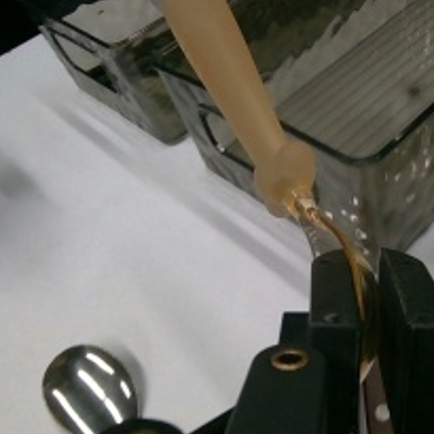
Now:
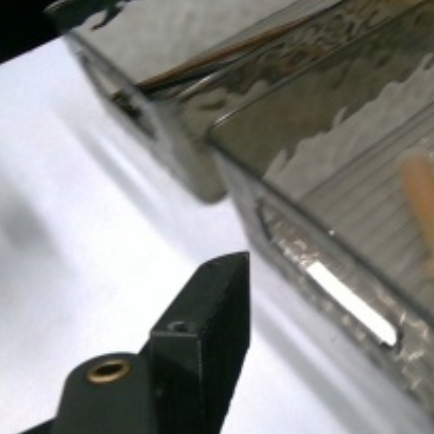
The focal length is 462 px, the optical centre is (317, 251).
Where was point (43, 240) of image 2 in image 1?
[32, 189]
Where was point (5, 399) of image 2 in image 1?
[10, 305]
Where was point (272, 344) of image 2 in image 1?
[227, 235]
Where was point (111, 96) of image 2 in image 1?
[81, 66]
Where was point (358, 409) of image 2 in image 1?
[298, 269]
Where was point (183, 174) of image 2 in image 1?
[146, 118]
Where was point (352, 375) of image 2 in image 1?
[293, 247]
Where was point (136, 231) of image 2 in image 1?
[112, 172]
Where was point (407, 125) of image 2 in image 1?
[338, 63]
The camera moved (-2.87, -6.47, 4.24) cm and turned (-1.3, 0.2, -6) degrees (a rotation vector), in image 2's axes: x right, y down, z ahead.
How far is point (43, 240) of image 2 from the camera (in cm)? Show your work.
Match in image 1: (32, 189)
Lens distortion: small
Without the rotation = (32, 189) rotated by (1.3, -0.2, 6) degrees = (37, 148)
Parallax in y = 148 − 240 = -92 px
Pixels from centre = 148 − 251 = -103 px
Depth = (focal length × move down − pixels from centre × move ahead) ÷ parallax = (462 × (-6.47) − (-103) × 4.24) ÷ (-92) = (-2989.14 − (-436.72)) ÷ (-92) = -2552.42 ÷ (-92) = 27.7 cm
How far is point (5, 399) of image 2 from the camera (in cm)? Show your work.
Match in image 1: (10, 305)
Lens distortion: small
Without the rotation = (10, 305) rotated by (1.3, -0.2, 6) degrees = (5, 262)
Parallax in y = 262 − 399 = -137 px
Pixels from centre = 262 − 251 = 11 px
Depth = (focal length × move down − pixels from centre × move ahead) ÷ parallax = (462 × (-6.47) − 11 × 4.24) ÷ (-137) = (-2989.14 − 46.64) ÷ (-137) = -3035.78 ÷ (-137) = 22.2 cm
